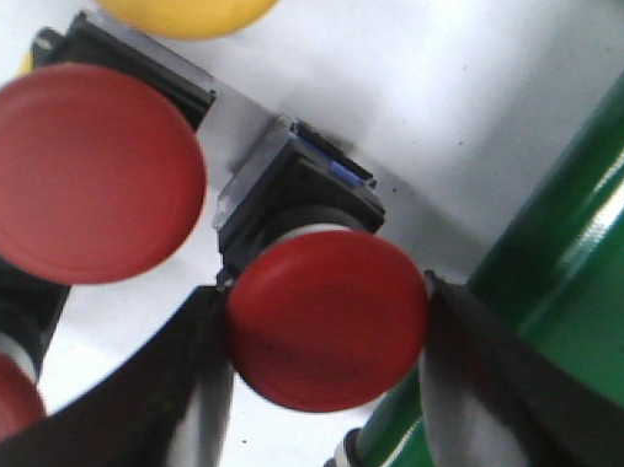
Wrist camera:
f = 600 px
Q1. Estimate the true distance between the spot at pixel (286, 203) and the spot at pixel (494, 344). Give it in cm.
A1. 6.5

Q2. How much more distant from the viewpoint is the spot at pixel (286, 203) than the spot at pixel (494, 344) in cm?
A2. 4.9

Q3. depth of the spot at pixel (478, 43) relative to the spot at pixel (124, 449), how much more
Give it in cm.
A3. 10.7

Q4. How far does the spot at pixel (208, 51) lie from the point of view of this shot in cm?
A4. 16.3

Q5. What's the distance from my viewpoint to the spot at pixel (142, 407) in cm?
A5. 7.7

Q6. Where along the depth axis is the spot at pixel (138, 151), counting from the camera in cm?
A6. 9.6

Q7. How far apart are the spot at pixel (208, 51) and the spot at pixel (142, 407) in real space, point to point in cm?
A7. 11.2

Q8. The spot at pixel (478, 43) and the spot at pixel (138, 151): distance in cm?
A8. 11.8

